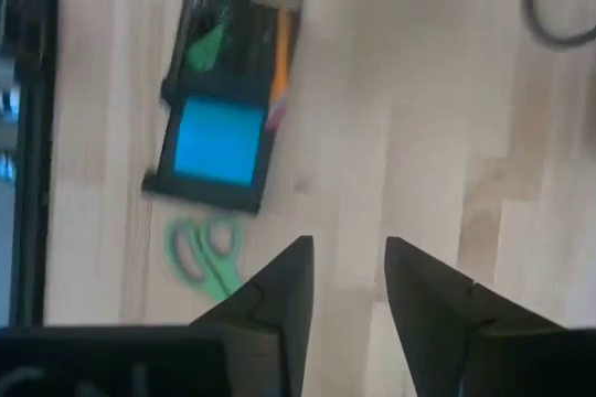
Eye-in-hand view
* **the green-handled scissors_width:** 6.8 centimetres
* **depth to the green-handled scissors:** 36.5 centimetres
